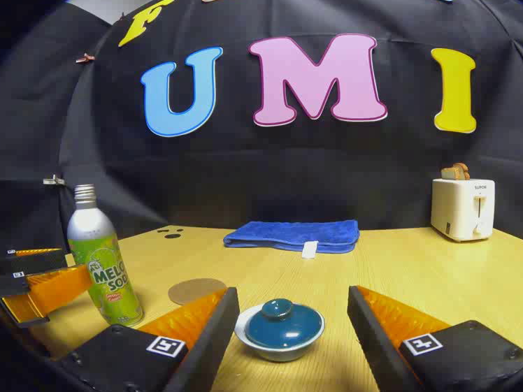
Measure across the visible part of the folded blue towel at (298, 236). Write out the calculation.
Physical size ≈ 36.3 cm
Endpoints: (225, 236), (358, 236)
Apparent size = 358 − 225 = 133 px
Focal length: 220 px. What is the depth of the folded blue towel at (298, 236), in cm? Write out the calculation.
Depth = focal length × physical size ÷ apparent size = 220 × 36.3 ÷ 133 = 60.0 cm
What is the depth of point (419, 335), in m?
0.07
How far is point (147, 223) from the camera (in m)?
0.79
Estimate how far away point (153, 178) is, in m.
0.73
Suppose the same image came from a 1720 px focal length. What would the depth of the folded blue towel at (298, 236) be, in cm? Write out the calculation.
Depth = focal length × physical size ÷ apparent size = 1720 × 36.3 ÷ 133 = 469.4 cm
